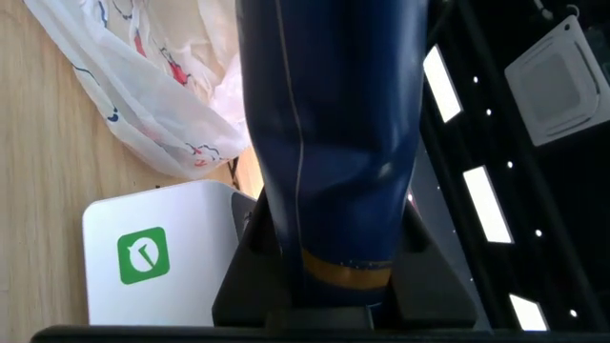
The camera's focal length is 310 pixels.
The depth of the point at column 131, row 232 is 12 cm.
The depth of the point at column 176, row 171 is 21 cm.
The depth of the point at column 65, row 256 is 11 cm.
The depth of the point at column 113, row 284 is 12 cm.
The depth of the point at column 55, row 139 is 12 cm.
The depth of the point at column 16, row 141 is 11 cm.
